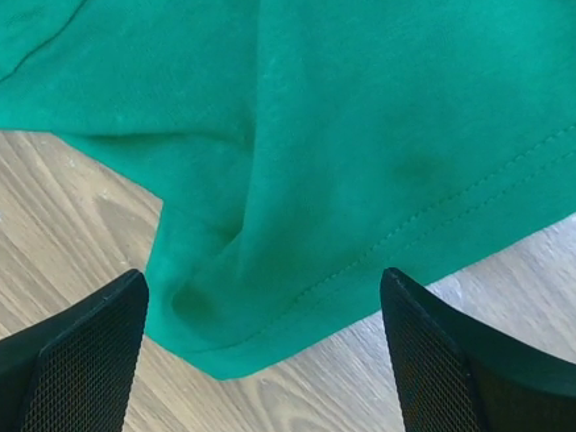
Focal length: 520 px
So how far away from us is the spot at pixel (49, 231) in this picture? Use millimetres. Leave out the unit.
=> 185
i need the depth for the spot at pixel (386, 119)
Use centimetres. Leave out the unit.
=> 14.2
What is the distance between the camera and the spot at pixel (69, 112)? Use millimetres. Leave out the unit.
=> 160
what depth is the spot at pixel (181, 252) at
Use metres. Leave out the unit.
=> 0.171
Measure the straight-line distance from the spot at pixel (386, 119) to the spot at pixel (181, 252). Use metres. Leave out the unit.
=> 0.079
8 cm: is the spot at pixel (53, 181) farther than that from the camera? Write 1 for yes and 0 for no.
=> 1
